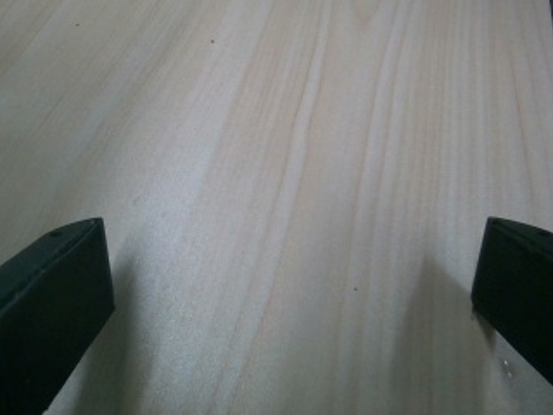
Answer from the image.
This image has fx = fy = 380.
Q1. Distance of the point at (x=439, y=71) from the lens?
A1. Its depth is about 140mm.

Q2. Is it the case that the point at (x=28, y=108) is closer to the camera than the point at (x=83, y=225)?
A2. no

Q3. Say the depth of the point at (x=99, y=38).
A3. About 138mm from the camera.

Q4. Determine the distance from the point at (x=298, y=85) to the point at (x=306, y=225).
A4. approx 54mm

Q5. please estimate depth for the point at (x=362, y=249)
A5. Roughly 107mm.

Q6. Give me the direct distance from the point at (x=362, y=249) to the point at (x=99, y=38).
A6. Close to 123mm.

